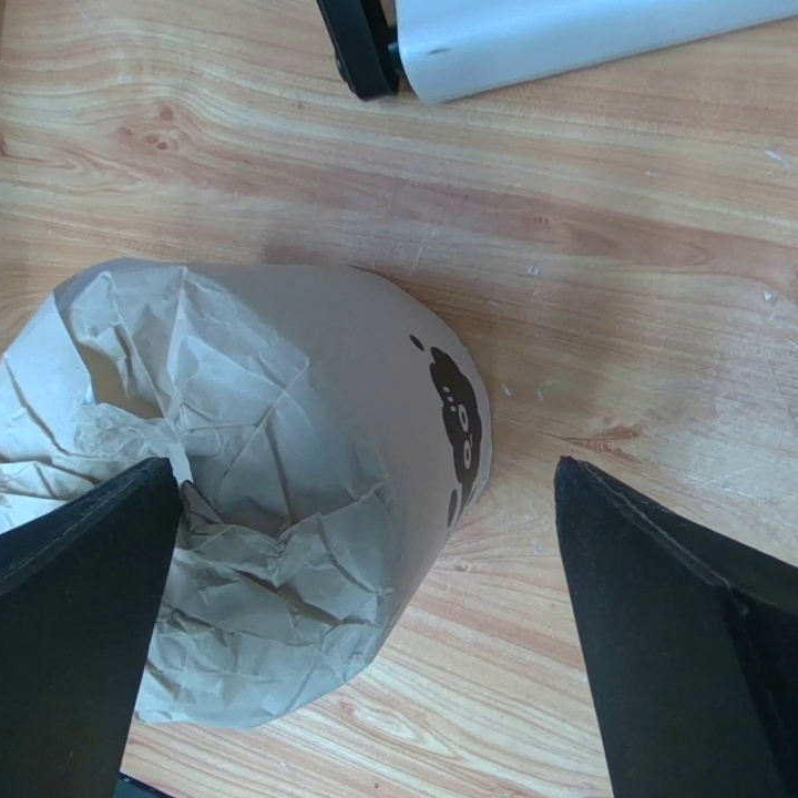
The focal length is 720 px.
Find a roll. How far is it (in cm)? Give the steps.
Location: (247, 433)
Edges: (87, 271), (388, 635)
Size in the image = sqrt((388 - 87)^2 + (635 - 271)^2) = 472 px
Real size ≈ 9.8 cm
Depth = focal length * real size / size in the image = 720 * 9.8 / 472 = 14.9 cm
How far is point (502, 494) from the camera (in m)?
0.243
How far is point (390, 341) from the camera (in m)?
0.179
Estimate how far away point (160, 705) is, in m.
0.147
